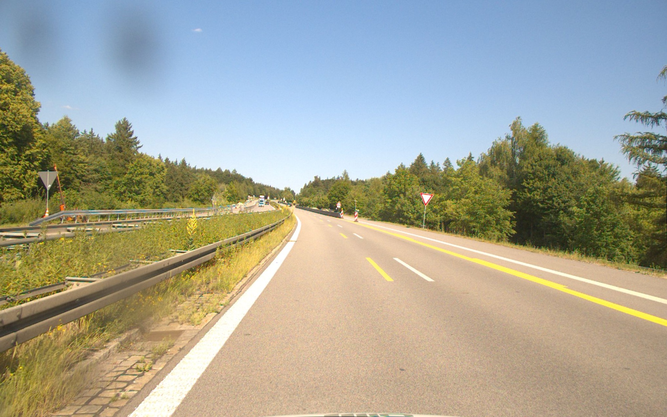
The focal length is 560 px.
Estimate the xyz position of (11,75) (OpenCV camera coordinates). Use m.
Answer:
(-39.16, -14.75, 67.18)

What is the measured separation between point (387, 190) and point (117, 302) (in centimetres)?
6590

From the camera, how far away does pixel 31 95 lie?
240 feet

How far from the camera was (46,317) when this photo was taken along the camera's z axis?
457 centimetres

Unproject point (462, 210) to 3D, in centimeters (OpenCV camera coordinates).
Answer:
(996, 42, 4537)

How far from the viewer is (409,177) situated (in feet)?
235

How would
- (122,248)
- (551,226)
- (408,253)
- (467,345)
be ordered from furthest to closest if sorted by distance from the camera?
(551,226)
(408,253)
(122,248)
(467,345)

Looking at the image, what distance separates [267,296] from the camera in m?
9.66

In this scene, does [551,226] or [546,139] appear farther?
[546,139]

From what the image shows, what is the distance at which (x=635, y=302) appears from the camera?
948 cm

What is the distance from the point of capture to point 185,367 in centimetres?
532

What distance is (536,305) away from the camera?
8.99m

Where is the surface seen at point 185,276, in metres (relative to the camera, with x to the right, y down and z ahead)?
(-2.46, 1.09, 8.97)

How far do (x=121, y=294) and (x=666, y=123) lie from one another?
68.9 feet

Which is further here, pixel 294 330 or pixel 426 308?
pixel 426 308

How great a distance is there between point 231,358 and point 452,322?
315 cm

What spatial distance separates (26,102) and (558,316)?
78136 mm

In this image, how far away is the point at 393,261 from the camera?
16218mm

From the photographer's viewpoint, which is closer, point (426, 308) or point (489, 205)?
point (426, 308)

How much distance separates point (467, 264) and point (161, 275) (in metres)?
9.92

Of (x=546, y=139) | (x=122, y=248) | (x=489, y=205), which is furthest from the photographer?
(x=546, y=139)

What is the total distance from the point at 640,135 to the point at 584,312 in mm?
14358

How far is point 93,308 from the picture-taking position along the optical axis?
5.50 meters
